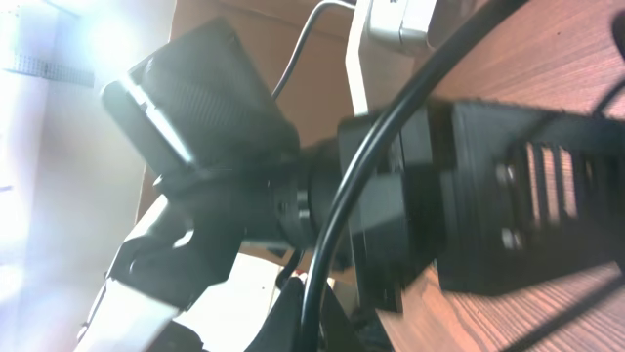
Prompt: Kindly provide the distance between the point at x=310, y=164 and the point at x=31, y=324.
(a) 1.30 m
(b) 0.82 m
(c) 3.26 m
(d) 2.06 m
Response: (c)

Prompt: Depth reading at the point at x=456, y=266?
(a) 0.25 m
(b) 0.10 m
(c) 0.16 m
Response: (b)

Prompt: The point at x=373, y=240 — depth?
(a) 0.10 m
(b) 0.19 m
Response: (a)

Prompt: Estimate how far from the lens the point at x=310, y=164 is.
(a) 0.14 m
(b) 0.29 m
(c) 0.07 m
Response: (a)

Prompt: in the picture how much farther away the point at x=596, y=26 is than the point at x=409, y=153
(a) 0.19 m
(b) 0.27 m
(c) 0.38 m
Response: (b)

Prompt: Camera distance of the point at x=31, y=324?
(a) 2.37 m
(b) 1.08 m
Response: (a)

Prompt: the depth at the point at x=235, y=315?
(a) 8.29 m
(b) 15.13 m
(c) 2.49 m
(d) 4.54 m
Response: (c)

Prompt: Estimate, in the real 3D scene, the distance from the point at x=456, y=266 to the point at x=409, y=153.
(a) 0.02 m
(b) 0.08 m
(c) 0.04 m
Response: (c)

